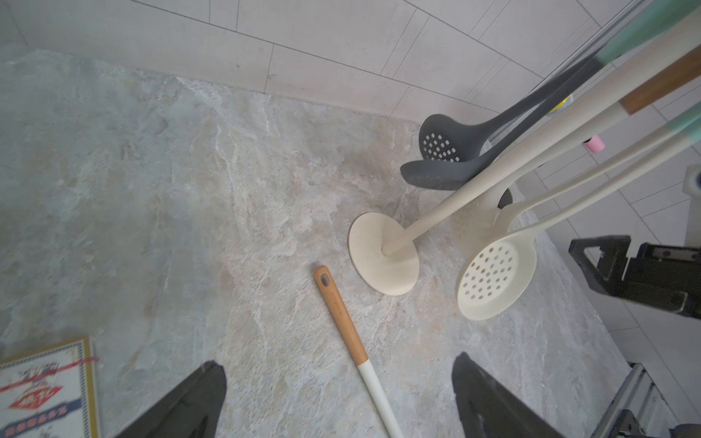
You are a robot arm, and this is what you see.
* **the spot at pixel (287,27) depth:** 394 mm
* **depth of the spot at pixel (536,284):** 580 mm
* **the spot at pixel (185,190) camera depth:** 305 mm
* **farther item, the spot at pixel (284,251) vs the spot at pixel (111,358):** The spot at pixel (284,251)
